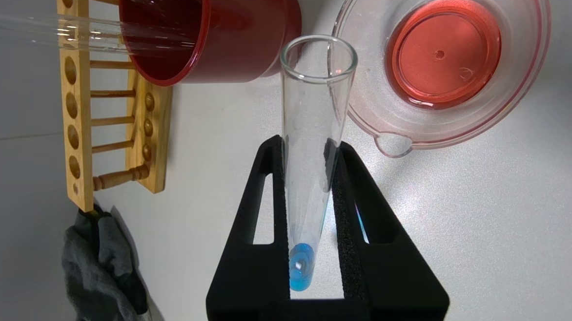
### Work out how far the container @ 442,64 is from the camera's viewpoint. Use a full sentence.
The z-distance from the camera to the container @ 442,64 is 16.8cm.

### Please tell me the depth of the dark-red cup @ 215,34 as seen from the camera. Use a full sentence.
In camera coordinates, the dark-red cup @ 215,34 has a depth of 15.3cm.

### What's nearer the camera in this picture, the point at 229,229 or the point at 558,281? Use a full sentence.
Comparing the point at 229,229 with the point at 558,281, the nearer to the camera is the point at 558,281.

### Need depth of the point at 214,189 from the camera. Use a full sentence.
The camera is separated from the point at 214,189 by 30.8cm.

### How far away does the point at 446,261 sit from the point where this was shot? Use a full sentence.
The z-distance from the camera to the point at 446,261 is 19.0cm.

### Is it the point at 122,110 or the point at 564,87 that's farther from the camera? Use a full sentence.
For the point at 122,110 versus the point at 564,87, the deeper object is the point at 122,110.

